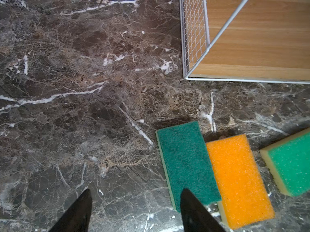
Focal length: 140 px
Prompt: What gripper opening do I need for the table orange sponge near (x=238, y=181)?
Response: 0.070 meters

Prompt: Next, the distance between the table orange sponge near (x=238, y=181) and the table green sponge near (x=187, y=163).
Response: 0.081 meters

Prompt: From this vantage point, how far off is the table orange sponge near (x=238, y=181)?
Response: 0.208 meters

